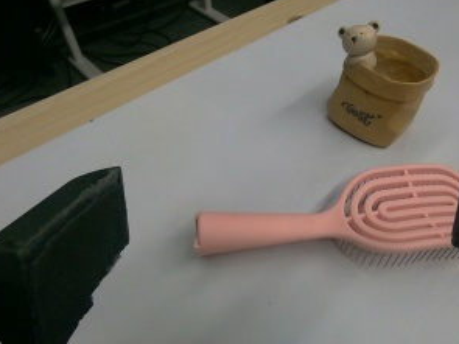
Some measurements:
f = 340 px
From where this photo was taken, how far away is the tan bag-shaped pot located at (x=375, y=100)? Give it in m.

0.287

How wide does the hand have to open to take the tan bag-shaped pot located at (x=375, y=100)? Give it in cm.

7.3

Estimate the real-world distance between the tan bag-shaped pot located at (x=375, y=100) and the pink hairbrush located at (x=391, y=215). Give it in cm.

10.3

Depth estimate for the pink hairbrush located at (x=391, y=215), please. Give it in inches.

9.3

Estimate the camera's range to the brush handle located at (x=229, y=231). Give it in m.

0.227

